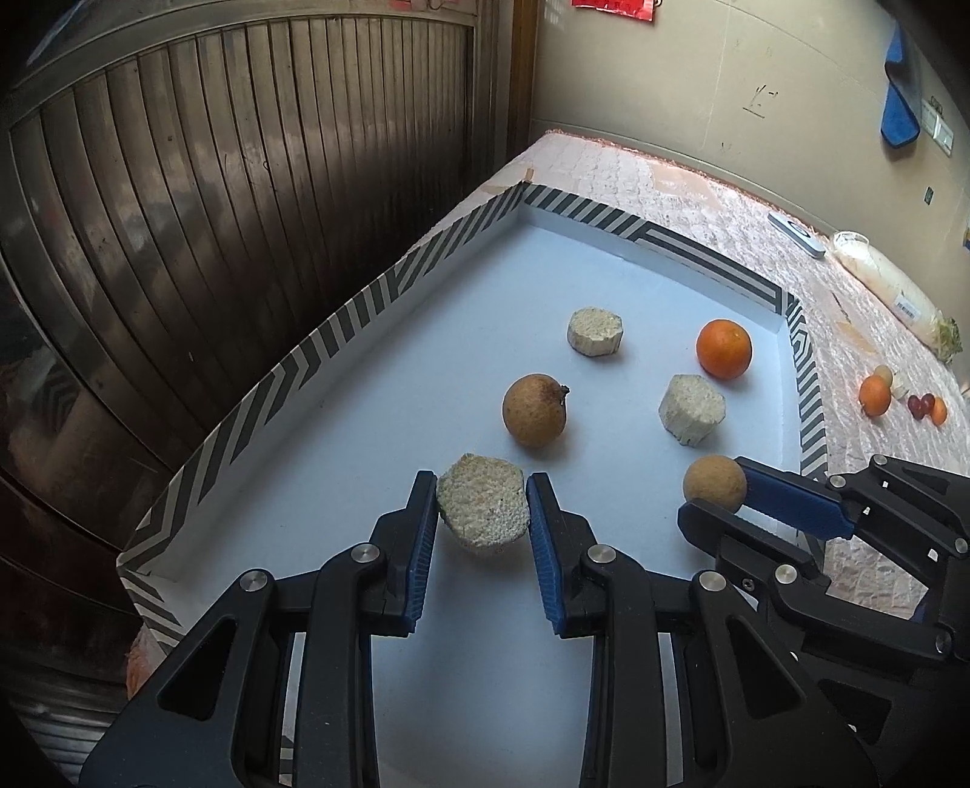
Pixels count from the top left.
Input: When the wrist drifts left in the image from above the orange @ (722, 340), is it going away from or toward the pale rough chunk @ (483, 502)?
(1) away from
(2) toward
Output: 2
Input: Pick the item nearer the photo's right edge: the pale rough chunk or the orange @ (722, 340)?
(1) the orange
(2) the pale rough chunk
Output: 1
Input: If the camera fired its flash, would the pale rough chunk catch more of that light than the orange @ (722, 340)?
(1) no
(2) yes
Output: 2
Input: If a printer prints this photo starting from its bottom edge, which of the pale rough chunk or the orange @ (722, 340) gets printed first?
(1) the orange
(2) the pale rough chunk
Output: 2
Input: Would the pale rough chunk need a longer hook than the orange @ (722, 340) to pull it in to the camera?
(1) no
(2) yes
Output: 1
